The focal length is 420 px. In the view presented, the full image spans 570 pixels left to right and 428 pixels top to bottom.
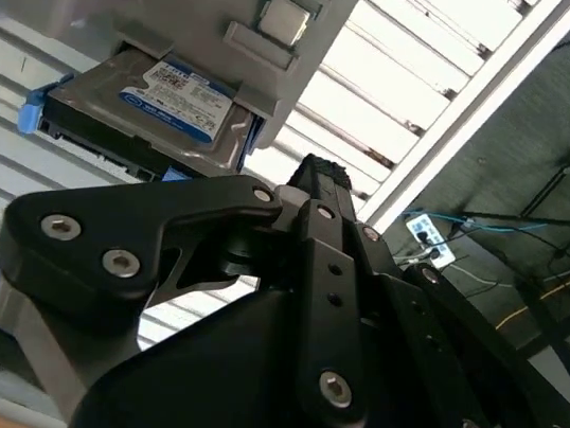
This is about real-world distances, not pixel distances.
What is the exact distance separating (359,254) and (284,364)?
5.1cm

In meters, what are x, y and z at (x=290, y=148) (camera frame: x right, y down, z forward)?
(0.005, -0.060, 0.384)

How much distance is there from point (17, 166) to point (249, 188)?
395mm

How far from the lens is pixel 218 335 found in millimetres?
73

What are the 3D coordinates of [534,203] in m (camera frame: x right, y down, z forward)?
(0.753, -0.030, 1.244)

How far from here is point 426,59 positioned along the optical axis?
13.20 inches

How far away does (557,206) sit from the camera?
1.31 m

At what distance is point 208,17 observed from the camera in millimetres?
320

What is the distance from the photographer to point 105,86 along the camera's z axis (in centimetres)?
24.0

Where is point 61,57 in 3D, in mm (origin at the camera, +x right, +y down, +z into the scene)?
(-188, -132, 352)

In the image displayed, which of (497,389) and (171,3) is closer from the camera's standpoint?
(497,389)

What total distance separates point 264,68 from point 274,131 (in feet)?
0.18

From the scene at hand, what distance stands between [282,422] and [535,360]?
1917mm

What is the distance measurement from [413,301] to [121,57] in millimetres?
264

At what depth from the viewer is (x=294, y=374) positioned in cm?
6.4

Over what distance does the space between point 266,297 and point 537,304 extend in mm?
1528

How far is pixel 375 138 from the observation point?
374 mm

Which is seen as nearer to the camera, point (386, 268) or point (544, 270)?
point (386, 268)

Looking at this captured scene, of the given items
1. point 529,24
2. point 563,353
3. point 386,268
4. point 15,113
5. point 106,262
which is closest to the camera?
point 106,262

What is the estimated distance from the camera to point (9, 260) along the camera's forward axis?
6.9 centimetres

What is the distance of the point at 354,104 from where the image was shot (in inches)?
14.11

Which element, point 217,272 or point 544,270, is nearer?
point 217,272

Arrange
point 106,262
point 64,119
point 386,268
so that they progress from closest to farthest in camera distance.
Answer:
point 106,262 → point 386,268 → point 64,119
